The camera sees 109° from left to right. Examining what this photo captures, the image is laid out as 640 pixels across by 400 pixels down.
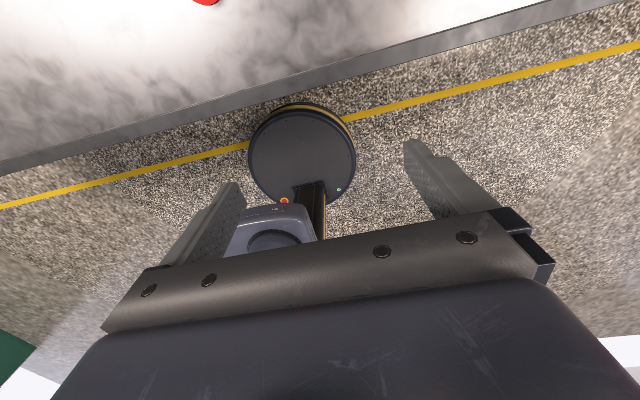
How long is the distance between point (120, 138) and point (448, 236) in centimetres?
75.2

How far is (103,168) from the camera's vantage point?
1.558 m

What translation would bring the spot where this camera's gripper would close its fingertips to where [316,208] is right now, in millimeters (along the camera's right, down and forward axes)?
(-15, 56, 937)

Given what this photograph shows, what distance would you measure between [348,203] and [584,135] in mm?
1447

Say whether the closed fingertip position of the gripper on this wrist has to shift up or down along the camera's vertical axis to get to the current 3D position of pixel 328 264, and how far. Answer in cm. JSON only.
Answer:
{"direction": "down", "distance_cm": 3.4}

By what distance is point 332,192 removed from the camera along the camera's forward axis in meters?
1.327

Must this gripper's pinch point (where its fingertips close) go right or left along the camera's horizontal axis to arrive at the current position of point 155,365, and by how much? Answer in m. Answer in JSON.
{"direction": "left", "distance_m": 0.035}

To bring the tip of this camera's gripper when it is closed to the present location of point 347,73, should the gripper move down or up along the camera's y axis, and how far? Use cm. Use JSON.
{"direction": "up", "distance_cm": 24.7}

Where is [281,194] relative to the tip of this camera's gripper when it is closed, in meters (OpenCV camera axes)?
(-0.221, -0.015, 1.187)

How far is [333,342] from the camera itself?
0.045m

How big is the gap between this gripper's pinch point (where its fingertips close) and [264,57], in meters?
0.463

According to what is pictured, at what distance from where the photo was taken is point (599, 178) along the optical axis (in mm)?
1529

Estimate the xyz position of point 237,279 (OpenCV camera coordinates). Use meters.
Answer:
(-0.023, 0.023, 0.066)

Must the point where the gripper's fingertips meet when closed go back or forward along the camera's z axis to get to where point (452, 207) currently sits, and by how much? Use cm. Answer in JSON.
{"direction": "back", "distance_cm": 6.9}

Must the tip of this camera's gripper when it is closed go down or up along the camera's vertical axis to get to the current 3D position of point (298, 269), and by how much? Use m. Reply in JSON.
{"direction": "down", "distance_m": 0.035}

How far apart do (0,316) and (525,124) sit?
5293 mm

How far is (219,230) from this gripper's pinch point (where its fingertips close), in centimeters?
6.9

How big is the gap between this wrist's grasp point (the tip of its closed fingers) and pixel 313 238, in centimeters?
53.1

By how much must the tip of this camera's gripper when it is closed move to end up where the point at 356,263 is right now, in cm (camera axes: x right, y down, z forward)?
(1.0, 3.3, -9.5)

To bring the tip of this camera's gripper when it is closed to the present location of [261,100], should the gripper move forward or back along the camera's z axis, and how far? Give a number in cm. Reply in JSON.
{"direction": "forward", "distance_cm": 36.3}
